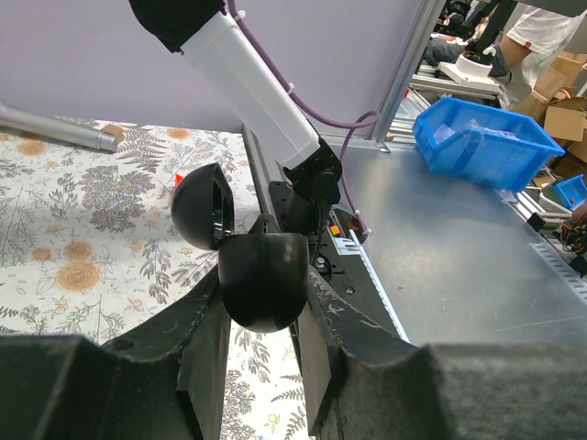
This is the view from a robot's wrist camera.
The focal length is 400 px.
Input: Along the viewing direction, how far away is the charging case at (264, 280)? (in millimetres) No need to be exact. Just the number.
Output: 95
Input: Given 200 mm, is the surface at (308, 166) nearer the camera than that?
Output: No.
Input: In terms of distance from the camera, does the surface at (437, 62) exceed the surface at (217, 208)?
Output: Yes.
